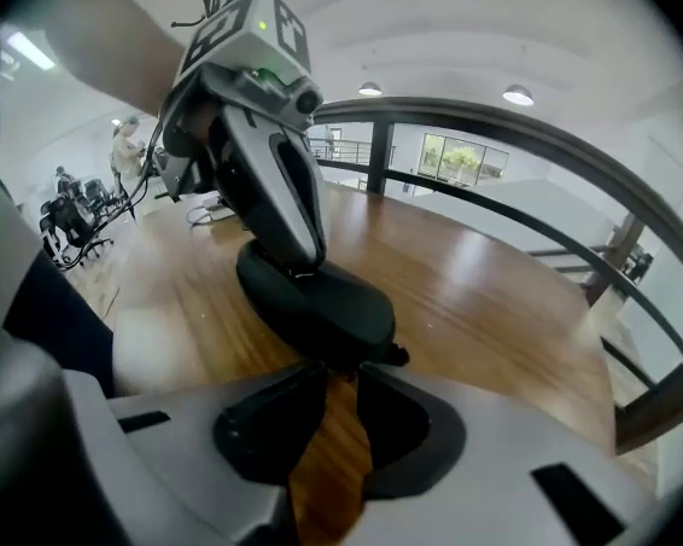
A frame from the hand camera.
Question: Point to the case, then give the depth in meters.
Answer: (311, 303), 0.101 meters

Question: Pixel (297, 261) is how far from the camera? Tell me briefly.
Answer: Roughly 0.102 meters from the viewpoint.

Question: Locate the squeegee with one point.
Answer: I can't see the squeegee here.

